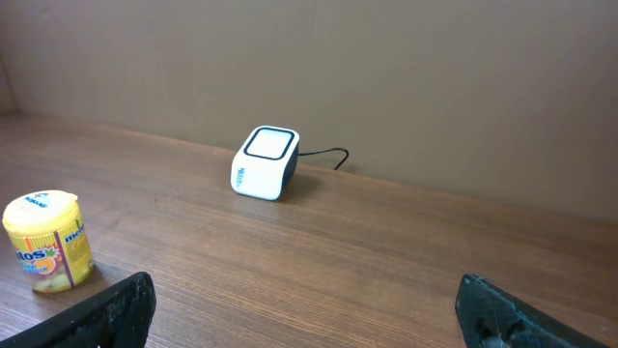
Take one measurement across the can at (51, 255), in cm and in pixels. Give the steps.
True size ≈ 10.2 cm
Opposite edges: (35, 193), (60, 290)
Size in pixels = √((60 - 35)² + (290 - 193)²) = 100 px
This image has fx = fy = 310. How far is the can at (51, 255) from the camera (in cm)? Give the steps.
Distance from the camera = focal length · true size / size in pixels = 310 · 10.2 / 100 = 31.6 cm
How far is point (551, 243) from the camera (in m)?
0.465
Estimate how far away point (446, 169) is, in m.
0.592
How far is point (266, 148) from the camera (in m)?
0.528
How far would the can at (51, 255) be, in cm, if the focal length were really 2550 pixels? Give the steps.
Distance from the camera = focal length · true size / size in pixels = 2550 · 10.2 / 100 = 260.1 cm
